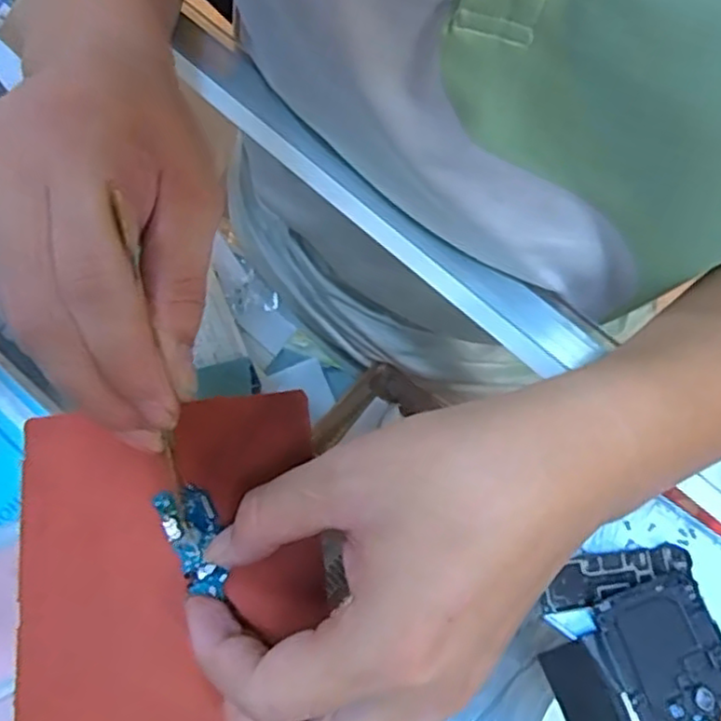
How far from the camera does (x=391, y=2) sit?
9.13 inches

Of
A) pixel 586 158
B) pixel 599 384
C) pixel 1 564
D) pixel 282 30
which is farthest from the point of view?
pixel 1 564

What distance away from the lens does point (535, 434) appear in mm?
210

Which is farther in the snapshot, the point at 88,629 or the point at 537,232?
the point at 537,232

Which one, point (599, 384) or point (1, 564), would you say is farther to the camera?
point (1, 564)

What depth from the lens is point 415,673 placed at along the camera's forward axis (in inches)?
7.30

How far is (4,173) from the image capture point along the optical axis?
0.617 feet

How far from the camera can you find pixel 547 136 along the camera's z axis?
0.255 meters

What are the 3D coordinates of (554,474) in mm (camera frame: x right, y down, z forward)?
(60, 35, 206)

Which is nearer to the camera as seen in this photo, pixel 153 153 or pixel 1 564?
pixel 153 153

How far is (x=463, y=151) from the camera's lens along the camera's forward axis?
280 millimetres

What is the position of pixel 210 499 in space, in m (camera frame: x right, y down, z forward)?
(-0.059, 0.055, 0.261)

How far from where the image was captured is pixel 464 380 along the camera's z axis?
0.552 m

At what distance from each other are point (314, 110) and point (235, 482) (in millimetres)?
187

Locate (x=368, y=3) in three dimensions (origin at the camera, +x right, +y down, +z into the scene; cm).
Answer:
(0.3, -12.8, 23.5)

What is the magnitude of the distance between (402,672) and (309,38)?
238 mm

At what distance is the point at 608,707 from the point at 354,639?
14.6 cm

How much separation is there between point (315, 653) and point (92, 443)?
125 mm

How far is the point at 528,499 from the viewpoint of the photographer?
203 mm

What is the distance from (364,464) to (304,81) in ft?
0.630

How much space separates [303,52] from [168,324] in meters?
0.149

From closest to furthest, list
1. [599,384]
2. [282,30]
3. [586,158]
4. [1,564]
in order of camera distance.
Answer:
[599,384], [586,158], [282,30], [1,564]

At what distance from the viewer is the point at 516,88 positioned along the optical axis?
242mm
